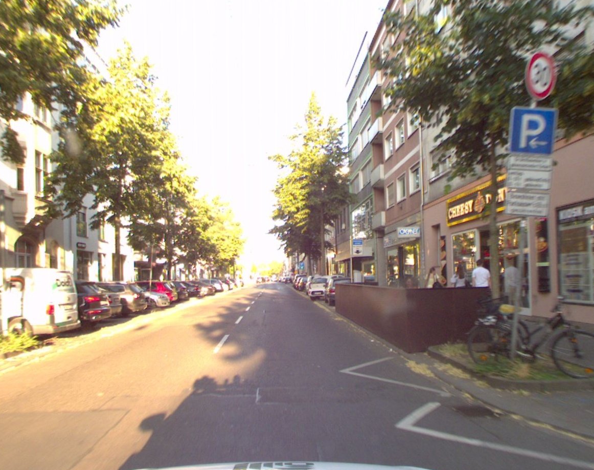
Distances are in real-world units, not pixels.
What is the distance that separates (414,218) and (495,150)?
1576 cm

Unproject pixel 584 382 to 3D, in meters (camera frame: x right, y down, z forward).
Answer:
(3.59, 1.83, 6.34)

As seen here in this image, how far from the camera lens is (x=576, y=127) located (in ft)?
26.1

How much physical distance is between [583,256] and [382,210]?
21735 millimetres

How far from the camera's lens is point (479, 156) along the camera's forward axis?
8.57 meters

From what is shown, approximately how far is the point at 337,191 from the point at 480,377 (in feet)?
93.0

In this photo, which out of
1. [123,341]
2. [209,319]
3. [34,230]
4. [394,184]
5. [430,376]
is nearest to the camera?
[430,376]

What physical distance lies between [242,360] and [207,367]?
90 cm

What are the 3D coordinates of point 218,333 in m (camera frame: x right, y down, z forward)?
(-2.10, 2.55, 12.79)

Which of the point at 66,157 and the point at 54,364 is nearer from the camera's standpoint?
the point at 54,364

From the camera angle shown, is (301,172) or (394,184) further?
(301,172)

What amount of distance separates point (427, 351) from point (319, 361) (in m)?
2.21

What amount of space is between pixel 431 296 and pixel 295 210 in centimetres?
2621

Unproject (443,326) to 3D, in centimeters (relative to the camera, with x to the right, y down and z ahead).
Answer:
(286, 181, 987)

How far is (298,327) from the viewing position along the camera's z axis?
14239mm

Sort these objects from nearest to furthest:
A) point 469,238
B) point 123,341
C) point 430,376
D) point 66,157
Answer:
point 430,376, point 123,341, point 66,157, point 469,238

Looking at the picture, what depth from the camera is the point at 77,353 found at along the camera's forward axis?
1028 centimetres

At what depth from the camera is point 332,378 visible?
726 centimetres

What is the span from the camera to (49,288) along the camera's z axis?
39.4 feet

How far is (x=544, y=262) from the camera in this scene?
1297 centimetres

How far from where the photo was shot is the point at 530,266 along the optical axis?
13.7m

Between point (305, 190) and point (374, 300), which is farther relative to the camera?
point (305, 190)

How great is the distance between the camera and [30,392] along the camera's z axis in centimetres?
665
